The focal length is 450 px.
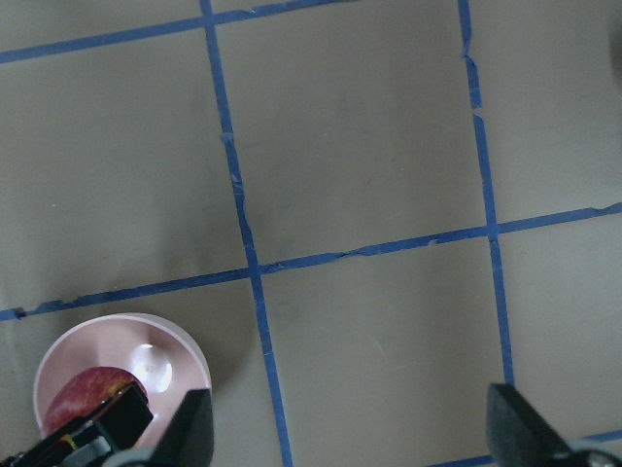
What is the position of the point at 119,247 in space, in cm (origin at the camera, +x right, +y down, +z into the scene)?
(-19.0, 1.7, 43.2)

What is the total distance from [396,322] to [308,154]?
0.611 ft

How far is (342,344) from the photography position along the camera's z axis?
0.45 meters

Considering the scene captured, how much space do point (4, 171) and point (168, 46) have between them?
0.20 m

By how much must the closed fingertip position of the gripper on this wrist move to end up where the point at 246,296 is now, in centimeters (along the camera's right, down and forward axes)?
(-8.0, 0.4, 28.1)

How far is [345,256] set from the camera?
438 mm

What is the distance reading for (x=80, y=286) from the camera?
1.430 ft

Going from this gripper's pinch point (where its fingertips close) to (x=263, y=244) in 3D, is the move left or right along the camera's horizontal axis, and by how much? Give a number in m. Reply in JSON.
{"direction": "left", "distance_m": 0.062}

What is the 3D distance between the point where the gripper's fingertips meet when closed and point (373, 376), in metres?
0.31

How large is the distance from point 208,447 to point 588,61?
0.47 meters

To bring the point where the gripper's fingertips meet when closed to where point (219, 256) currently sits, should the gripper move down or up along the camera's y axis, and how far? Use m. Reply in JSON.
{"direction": "up", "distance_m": 0.035}

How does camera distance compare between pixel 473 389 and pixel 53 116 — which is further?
pixel 473 389

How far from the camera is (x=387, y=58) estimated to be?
41.9 cm

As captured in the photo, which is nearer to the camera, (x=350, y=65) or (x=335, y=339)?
(x=350, y=65)

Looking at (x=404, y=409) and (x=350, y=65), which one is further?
(x=404, y=409)

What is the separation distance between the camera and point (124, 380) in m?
0.37

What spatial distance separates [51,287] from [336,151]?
1.003 ft

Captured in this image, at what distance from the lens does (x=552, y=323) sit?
451 mm

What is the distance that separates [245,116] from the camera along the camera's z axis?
1.383 feet

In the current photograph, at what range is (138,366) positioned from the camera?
442 mm

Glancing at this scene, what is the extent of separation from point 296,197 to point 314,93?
0.324 ft

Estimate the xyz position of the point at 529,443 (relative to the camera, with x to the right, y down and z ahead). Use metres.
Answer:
(0.056, 0.056, 0.118)

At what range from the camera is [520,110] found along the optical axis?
427 millimetres

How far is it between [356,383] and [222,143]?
0.27m

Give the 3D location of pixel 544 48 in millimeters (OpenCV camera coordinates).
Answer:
(215, -172, 421)
